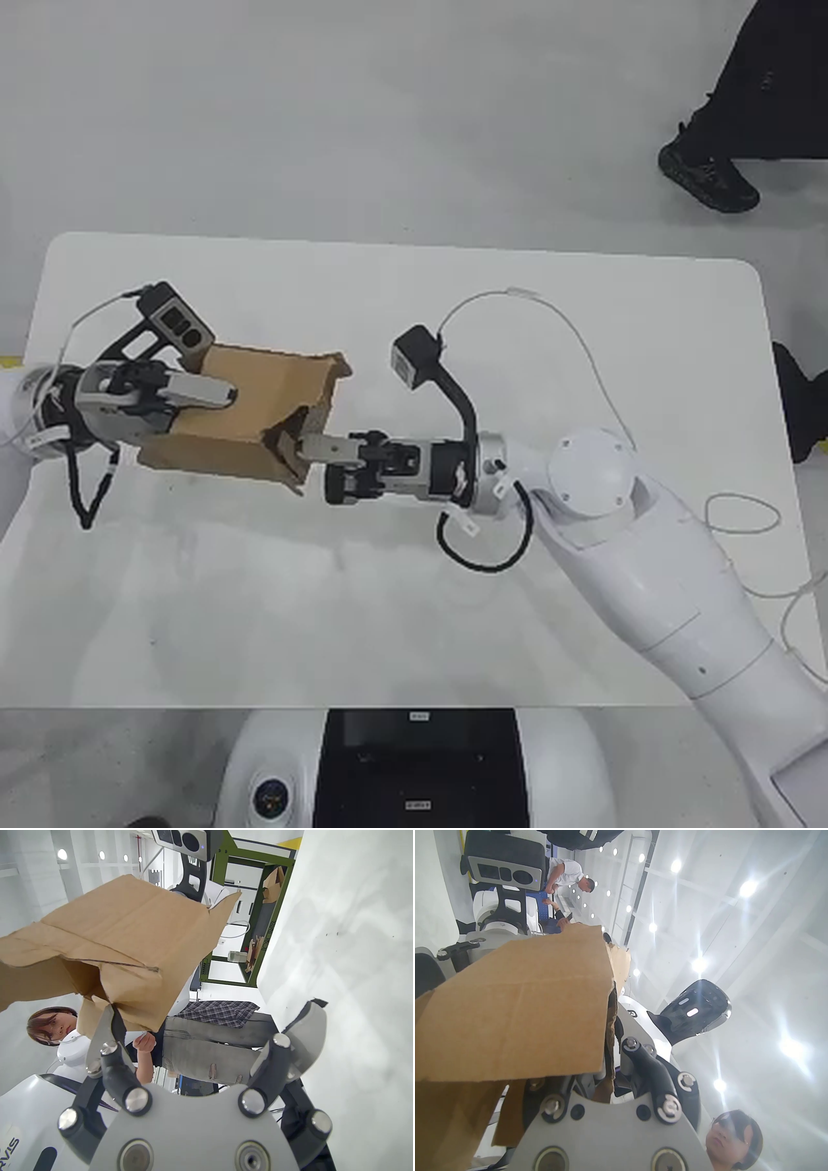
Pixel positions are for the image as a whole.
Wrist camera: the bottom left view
Report the depth value at point (186, 929). Approx. 0.099 m.
Report the depth value at point (302, 1036). Approx. 0.077 m.
Report the depth value at point (50, 900). Approx. 3.033 m.
Report the depth value at point (291, 932). Approx. 0.355 m.
Report the depth value at point (91, 942). Approx. 0.077 m.
Report the depth value at point (223, 1033). Approx. 0.679 m.
